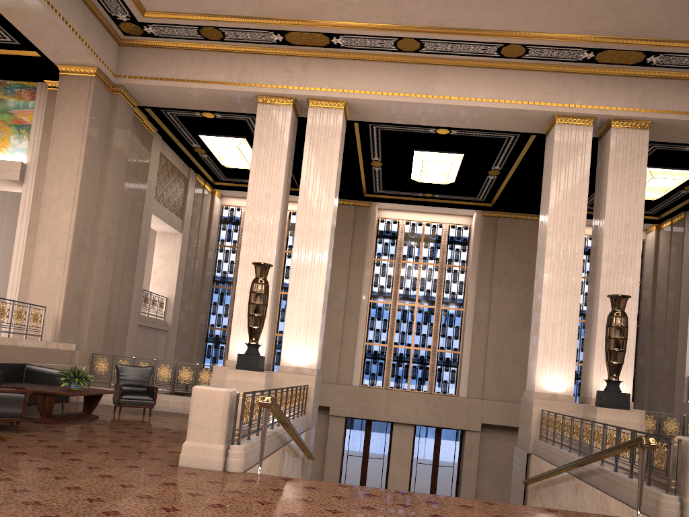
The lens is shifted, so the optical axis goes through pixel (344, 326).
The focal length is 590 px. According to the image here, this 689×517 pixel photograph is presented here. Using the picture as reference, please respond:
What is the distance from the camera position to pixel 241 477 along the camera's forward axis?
566 cm

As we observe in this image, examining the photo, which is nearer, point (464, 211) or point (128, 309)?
point (128, 309)

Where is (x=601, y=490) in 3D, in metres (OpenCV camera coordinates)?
(3.10, 1.97, 7.14)

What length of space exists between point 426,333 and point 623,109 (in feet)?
29.4

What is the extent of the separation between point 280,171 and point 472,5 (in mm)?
4456

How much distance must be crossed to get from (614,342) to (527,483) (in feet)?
8.81

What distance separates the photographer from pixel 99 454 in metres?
6.13

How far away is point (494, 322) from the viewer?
17.7 m

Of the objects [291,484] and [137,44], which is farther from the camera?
[137,44]

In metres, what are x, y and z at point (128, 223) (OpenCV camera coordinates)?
(-4.80, -2.28, 13.19)

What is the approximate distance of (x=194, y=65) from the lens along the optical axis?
38.5ft

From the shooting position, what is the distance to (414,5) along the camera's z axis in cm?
995

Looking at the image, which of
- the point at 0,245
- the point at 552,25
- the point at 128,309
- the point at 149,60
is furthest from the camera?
the point at 0,245

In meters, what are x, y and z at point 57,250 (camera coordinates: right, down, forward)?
(-5.35, -1.41, 11.05)

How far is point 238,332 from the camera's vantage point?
11389mm

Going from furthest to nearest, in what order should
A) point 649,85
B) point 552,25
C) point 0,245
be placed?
point 0,245 → point 649,85 → point 552,25

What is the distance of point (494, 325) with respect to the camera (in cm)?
1767

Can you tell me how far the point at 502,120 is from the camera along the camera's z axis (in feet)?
38.6

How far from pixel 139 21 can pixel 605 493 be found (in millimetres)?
11162

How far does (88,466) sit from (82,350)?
6773mm

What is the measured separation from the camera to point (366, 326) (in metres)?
18.6

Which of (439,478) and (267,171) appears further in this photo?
(439,478)

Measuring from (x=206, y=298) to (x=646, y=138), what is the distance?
12859 mm
